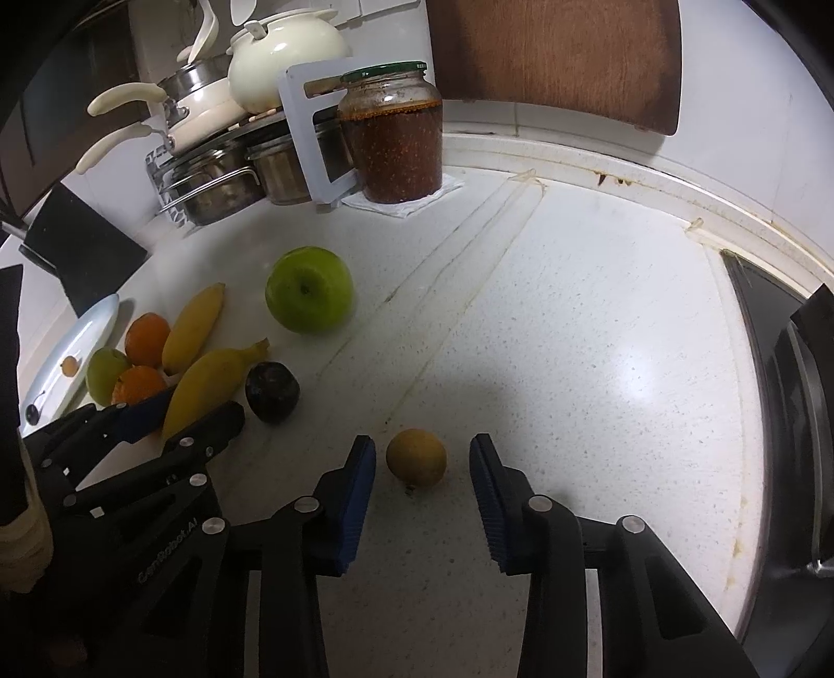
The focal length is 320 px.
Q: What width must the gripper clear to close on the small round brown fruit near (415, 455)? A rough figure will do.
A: 2 cm.
